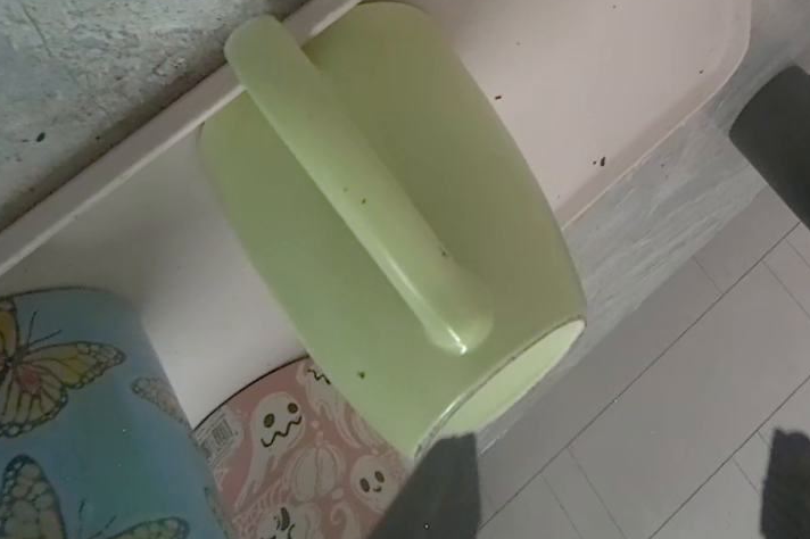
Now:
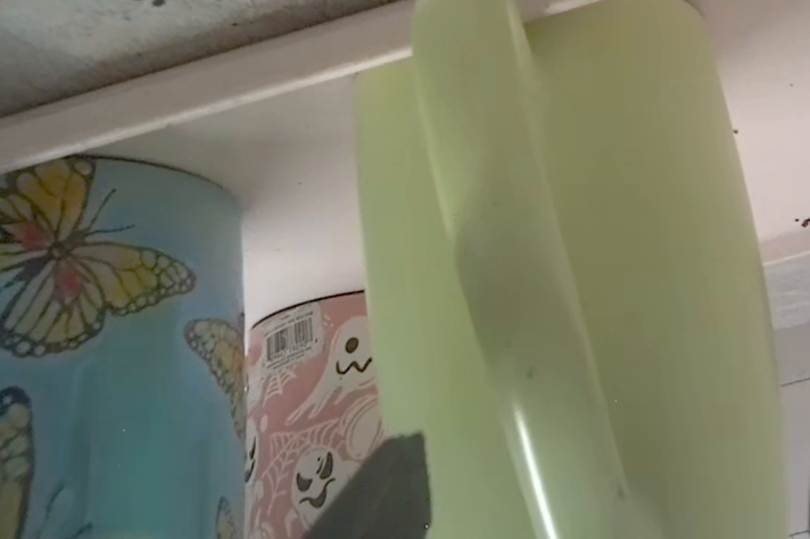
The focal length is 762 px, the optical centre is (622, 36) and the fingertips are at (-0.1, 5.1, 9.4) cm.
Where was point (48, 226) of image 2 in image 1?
out of view
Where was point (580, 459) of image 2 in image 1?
[410, 236]
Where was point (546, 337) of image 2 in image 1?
[366, 178]
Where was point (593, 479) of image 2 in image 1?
[422, 245]
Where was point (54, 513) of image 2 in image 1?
[85, 518]
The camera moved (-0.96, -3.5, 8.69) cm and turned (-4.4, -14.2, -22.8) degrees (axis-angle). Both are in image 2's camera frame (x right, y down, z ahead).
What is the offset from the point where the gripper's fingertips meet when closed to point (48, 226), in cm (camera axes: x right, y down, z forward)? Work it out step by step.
In image 1: out of view, so can't triangulate
Depth ≈ 15.5 cm
Right of the camera ≈ -11.7 cm
Down from the camera ≈ 3.6 cm
Offset = (right, down, depth) - fingertips = (-11.7, 3.6, 15.5) - (-0.1, 5.1, 9.4) = (-11.6, -1.5, 6.1) cm
Between the fingers? no
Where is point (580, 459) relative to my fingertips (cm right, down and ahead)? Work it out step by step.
In image 1: (410, 236)
Lens distortion: small
Corrected for the turn = (410, 236) rotated by (4.4, 14.2, 22.8) degrees = (555, 113)
Disparity in y = 113 - 459 = -346 px
Pixels from centre = 113 - 36 = 77 px
Depth = (focal length · move down - pixels from centre · move ahead) / disparity = (762 · (-3.5) - 77 · 8.69) / (-346) = (-2667 - 669.13) / (-346) = -3336.13 / (-346) = 9.6 cm
Right of the camera ≈ -0.5 cm
Down from the camera ≈ 5.0 cm
Offset = (right, down, depth) - fingertips = (-0.5, 5.0, 9.6) - (-0.1, 5.1, 9.4) = (-0.4, -0.1, 0.2) cm
Between the fingers? yes
